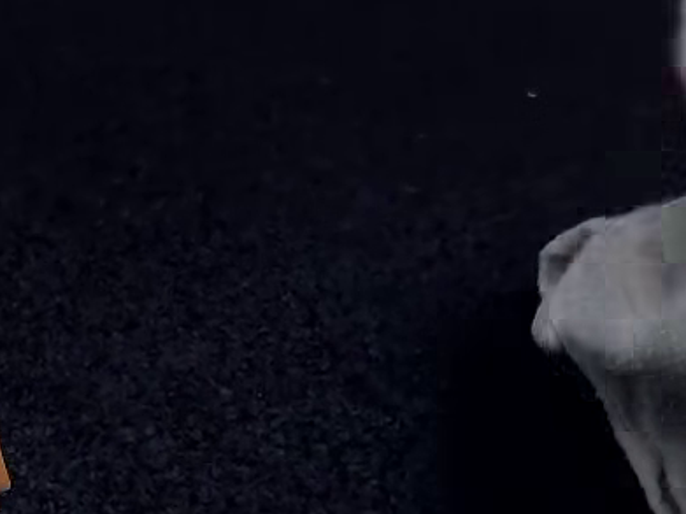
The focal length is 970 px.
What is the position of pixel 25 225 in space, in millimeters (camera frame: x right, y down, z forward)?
(-67, -7, 193)

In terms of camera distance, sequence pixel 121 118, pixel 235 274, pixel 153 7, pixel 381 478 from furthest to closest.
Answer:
pixel 153 7 → pixel 121 118 → pixel 235 274 → pixel 381 478

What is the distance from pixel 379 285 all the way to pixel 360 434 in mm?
37

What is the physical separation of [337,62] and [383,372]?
3.72 inches

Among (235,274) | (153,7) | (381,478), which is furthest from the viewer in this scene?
(153,7)

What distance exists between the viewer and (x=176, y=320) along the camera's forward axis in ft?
0.611

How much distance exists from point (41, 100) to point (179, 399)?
86 mm

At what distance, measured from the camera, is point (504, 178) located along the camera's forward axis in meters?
0.233

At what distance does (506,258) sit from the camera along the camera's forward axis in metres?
0.216

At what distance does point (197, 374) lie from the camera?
180 millimetres

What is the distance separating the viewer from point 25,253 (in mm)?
188

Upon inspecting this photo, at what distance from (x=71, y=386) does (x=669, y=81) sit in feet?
0.659

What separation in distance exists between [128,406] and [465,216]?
91 millimetres

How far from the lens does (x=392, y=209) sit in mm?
217

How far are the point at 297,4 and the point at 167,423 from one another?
0.136m

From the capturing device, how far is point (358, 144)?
22.9 cm

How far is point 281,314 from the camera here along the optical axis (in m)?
0.193

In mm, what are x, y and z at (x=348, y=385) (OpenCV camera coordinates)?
(1, 25, 185)

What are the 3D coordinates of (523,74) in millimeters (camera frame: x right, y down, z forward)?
(50, -51, 263)

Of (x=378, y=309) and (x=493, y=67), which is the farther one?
(x=493, y=67)

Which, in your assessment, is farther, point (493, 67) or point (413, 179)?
point (493, 67)

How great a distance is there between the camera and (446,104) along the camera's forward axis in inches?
9.70

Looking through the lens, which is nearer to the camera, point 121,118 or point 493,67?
point 121,118
